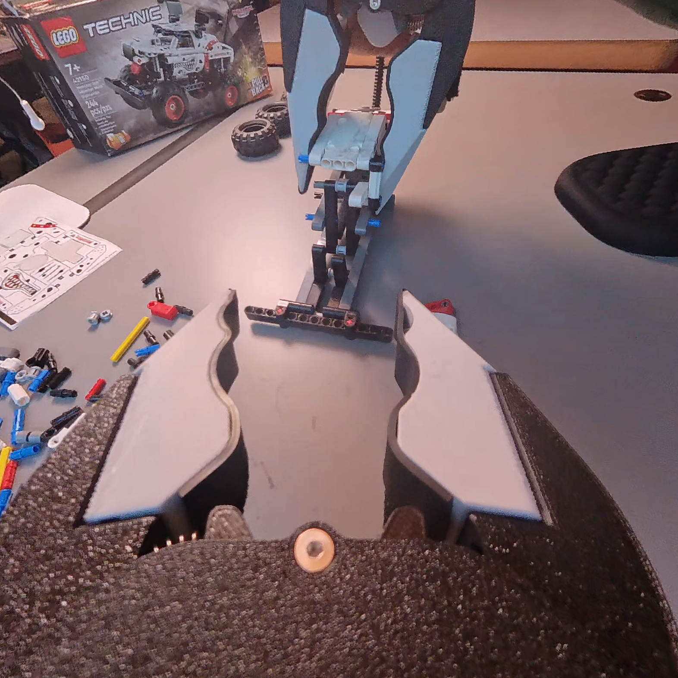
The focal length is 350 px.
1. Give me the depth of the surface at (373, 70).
21.8 inches
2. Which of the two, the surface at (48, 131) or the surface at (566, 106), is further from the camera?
the surface at (48, 131)
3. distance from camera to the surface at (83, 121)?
16.1 inches
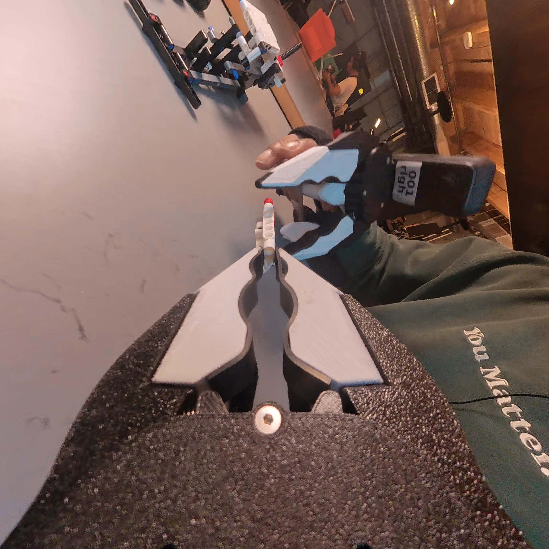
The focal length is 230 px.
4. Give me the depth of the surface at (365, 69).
185.8 inches
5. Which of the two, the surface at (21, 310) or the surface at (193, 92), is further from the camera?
the surface at (193, 92)
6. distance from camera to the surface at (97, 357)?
4.3 inches
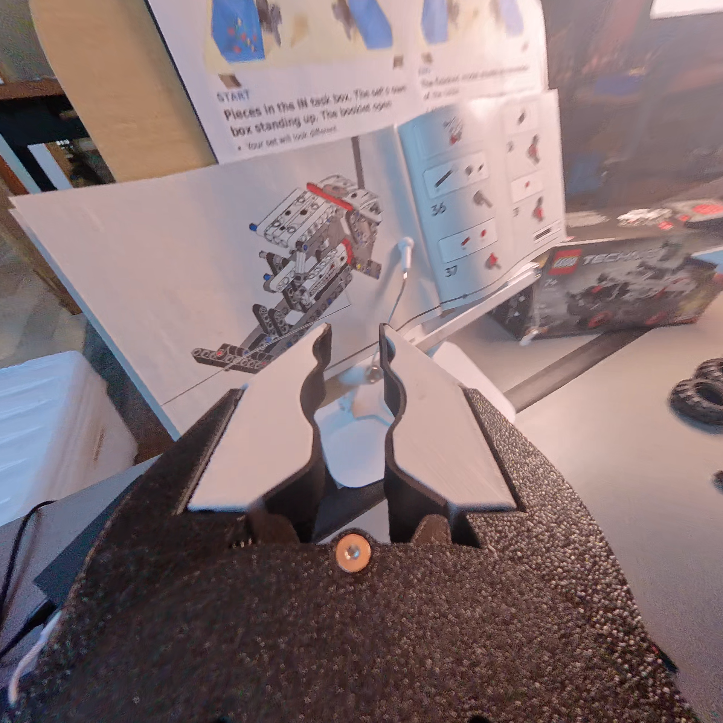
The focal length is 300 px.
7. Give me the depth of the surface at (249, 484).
2.6 inches
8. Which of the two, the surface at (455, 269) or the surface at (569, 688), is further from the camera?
the surface at (455, 269)
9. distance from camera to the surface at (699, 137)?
16.4 inches
